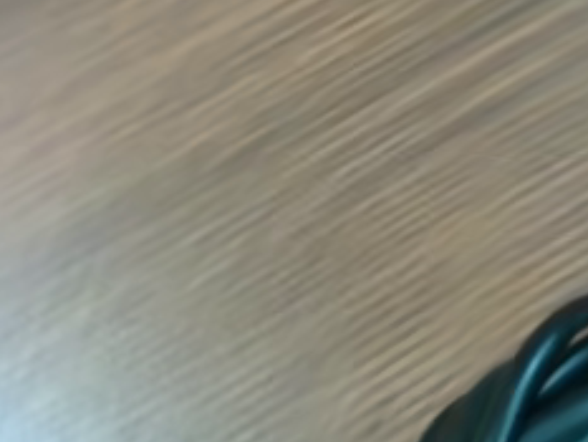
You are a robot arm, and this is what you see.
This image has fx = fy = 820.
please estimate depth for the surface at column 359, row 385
~0.125 meters
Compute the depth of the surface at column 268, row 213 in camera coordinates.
~0.134 meters
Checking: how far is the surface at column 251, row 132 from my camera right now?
~0.139 meters
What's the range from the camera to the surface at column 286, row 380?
~0.127 meters
